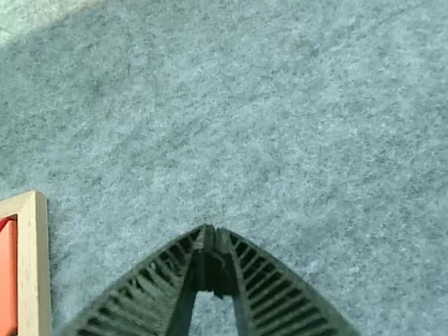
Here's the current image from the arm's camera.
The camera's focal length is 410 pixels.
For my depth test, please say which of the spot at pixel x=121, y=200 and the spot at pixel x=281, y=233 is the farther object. the spot at pixel x=121, y=200
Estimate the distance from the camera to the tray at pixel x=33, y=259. 18.1 cm
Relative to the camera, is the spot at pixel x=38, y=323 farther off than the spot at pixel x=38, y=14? nope
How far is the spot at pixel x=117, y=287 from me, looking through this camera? 9.6 cm
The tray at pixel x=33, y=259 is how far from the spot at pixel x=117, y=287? 10.3 cm
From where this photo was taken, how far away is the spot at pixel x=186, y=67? 21.3 cm
